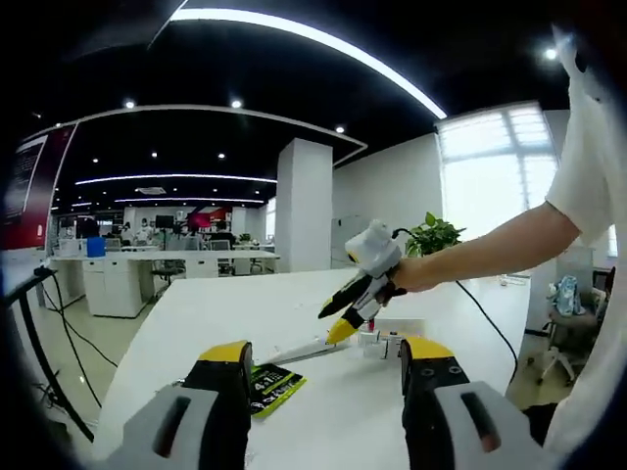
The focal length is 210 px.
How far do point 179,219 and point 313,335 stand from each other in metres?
5.62

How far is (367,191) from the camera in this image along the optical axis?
11.366ft

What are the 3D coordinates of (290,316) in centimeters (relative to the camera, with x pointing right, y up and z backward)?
(-8.5, -18.7, -53.0)

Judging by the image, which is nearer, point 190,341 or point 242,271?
point 190,341

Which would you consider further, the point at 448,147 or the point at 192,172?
the point at 192,172

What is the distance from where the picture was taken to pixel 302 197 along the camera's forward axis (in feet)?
9.75

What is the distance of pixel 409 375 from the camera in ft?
0.23

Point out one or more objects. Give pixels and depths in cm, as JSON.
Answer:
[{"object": "sachet", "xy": [263, 382], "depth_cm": 24.3}, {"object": "table", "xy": [245, 304], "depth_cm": 60.9}, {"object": "potted plant", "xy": [434, 235], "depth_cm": 100.8}, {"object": "tube", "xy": [306, 349], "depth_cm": 34.0}]

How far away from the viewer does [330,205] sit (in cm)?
320.2

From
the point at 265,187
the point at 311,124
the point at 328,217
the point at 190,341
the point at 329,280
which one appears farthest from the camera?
the point at 265,187

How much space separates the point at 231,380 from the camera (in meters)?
0.07

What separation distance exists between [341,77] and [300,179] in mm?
1604

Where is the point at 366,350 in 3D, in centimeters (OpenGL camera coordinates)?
(8.0, -18.5, -33.3)

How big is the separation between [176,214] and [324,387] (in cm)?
601.1

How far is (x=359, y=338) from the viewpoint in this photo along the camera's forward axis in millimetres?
377

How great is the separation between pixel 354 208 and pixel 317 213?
94.7 centimetres

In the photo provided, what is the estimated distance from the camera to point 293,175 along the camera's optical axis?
2897 mm

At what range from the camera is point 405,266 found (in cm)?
29.9
